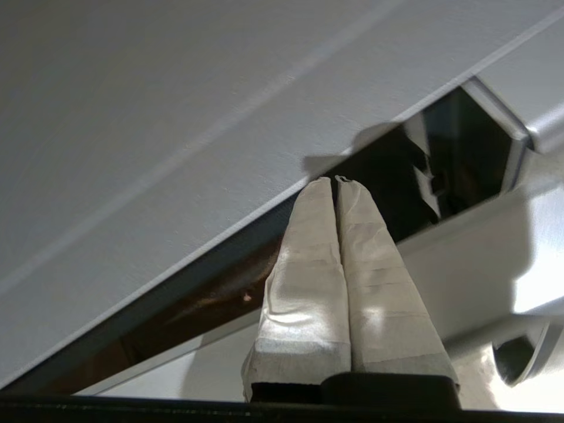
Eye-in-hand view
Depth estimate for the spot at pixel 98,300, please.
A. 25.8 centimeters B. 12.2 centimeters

B

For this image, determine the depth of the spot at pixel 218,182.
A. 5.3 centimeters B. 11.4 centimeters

B

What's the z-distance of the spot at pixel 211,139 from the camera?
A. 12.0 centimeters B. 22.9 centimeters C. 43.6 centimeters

A

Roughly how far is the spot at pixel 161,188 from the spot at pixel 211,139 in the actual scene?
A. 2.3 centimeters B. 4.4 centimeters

A

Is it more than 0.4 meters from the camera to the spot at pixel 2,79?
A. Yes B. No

B

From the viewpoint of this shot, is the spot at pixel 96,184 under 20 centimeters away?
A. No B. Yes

B

